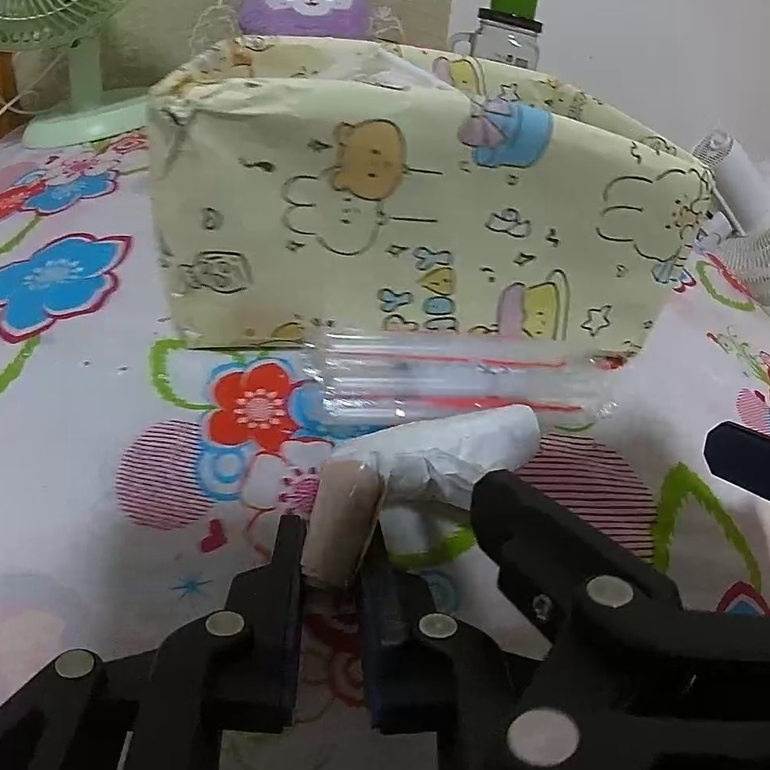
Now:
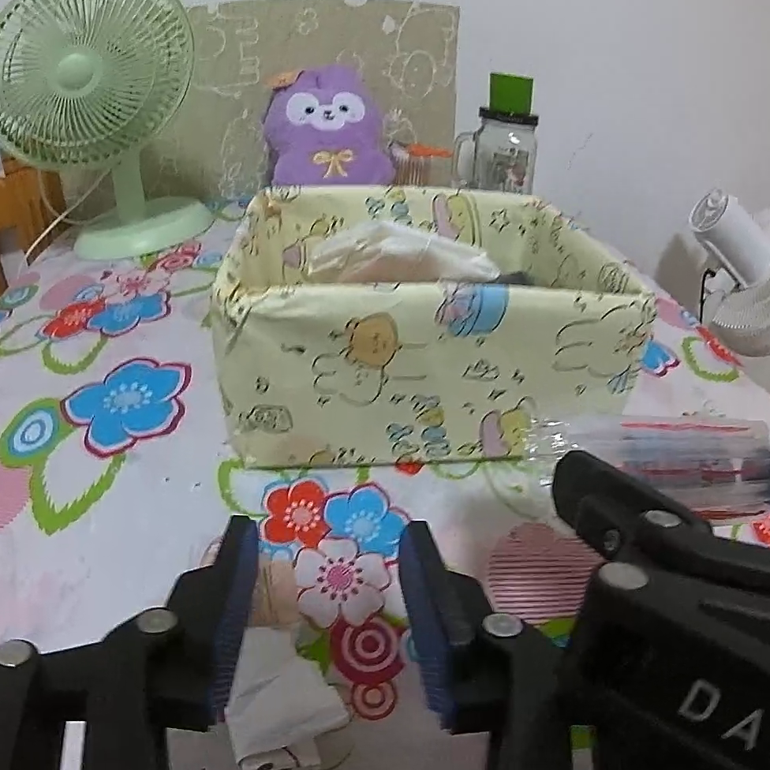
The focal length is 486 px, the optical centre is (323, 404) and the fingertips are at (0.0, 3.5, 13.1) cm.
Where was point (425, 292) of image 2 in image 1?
[446, 98]
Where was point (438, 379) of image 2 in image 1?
[452, 226]
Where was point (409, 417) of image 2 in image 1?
[410, 279]
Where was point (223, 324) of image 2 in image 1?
[162, 129]
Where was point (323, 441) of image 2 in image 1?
[293, 308]
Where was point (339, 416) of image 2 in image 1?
[316, 271]
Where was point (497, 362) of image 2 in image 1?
[530, 213]
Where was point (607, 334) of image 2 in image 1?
[660, 202]
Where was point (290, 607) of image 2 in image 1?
[239, 534]
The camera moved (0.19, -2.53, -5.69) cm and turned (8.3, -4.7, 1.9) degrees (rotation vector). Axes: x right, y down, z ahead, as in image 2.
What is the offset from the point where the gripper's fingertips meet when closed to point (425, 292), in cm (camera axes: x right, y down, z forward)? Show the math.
In image 1: (446, 98)
Lens distortion: too large to triangulate
Estimated depth ≈ 17.3 cm
Right of the camera ≈ 3.8 cm
Down from the camera ≈ -4.2 cm
Offset = (right, down, depth) − fingertips = (3.8, -4.2, 17.3) − (0.0, 3.5, 13.1) = (3.8, -7.7, 4.2) cm
Would the fingertips close on that exact spot? no
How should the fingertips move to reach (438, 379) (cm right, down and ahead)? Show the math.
In image 1: (452, 226)
Lens distortion: too large to triangulate
Estimated depth ≈ 19.7 cm
Right of the camera ≈ 4.8 cm
Down from the camera ≈ -1.1 cm
Offset = (right, down, depth) − fingertips = (4.8, -1.1, 19.7) − (0.0, 3.5, 13.1) = (4.8, -4.6, 6.6) cm
Would the fingertips close on that exact spot? no
